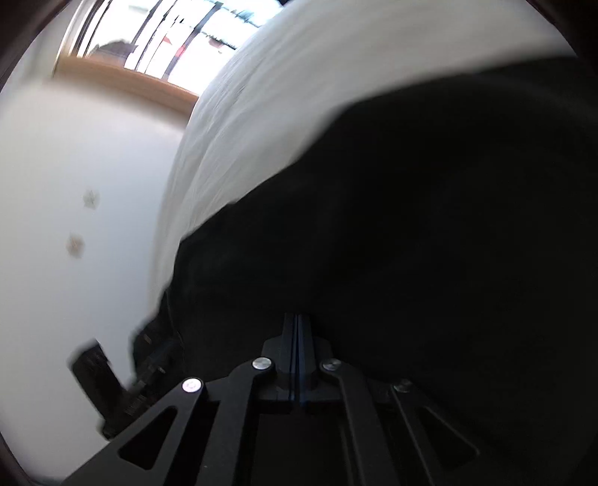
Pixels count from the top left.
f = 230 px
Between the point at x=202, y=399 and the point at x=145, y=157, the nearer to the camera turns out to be the point at x=202, y=399.
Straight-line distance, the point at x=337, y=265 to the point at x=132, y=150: 1.948 m.
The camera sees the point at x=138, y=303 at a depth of 1.009 m.
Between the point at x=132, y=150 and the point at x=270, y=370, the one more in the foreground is the point at x=270, y=370.
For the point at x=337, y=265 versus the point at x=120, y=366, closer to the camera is the point at x=337, y=265.
